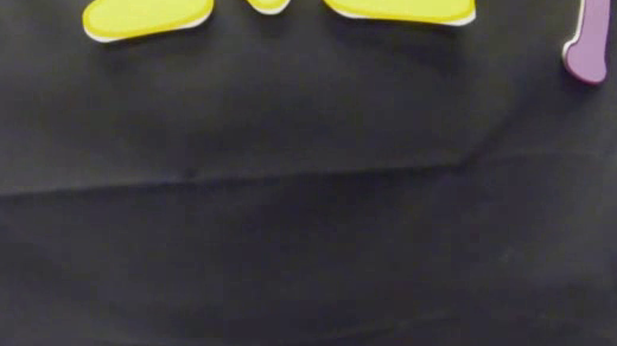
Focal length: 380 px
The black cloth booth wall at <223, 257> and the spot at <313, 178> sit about 0.152 meters from each other.
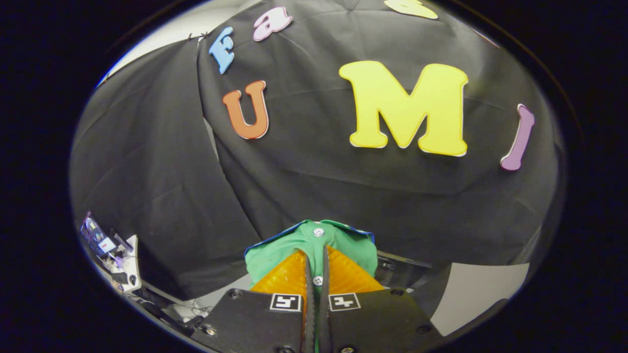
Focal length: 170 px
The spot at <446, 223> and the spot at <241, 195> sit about 1.170 meters from each other.
